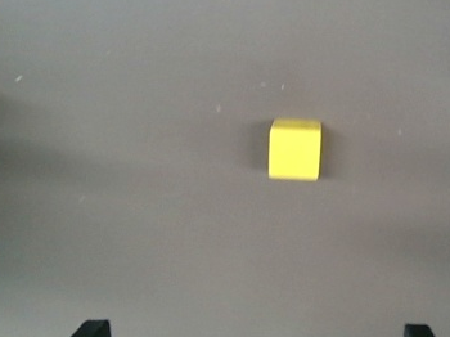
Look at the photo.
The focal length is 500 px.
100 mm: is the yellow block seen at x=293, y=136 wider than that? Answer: No
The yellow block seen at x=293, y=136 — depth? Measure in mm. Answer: Roughly 481 mm from the viewpoint.
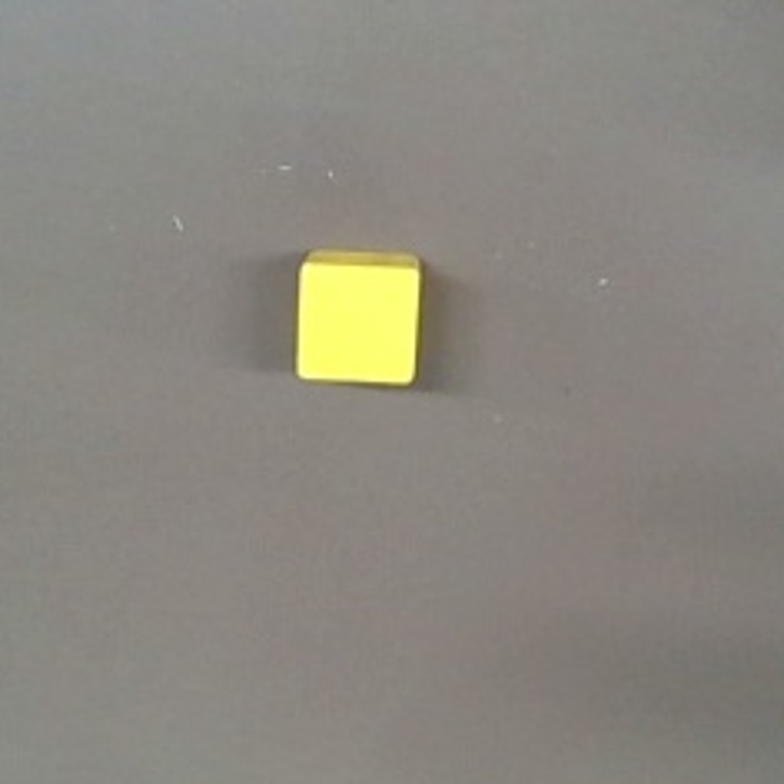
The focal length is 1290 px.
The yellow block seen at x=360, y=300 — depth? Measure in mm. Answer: Roughly 535 mm from the viewpoint.
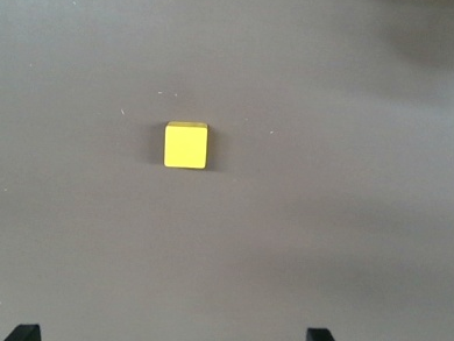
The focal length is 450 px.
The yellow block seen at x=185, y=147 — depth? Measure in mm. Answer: Roughly 537 mm from the viewpoint.
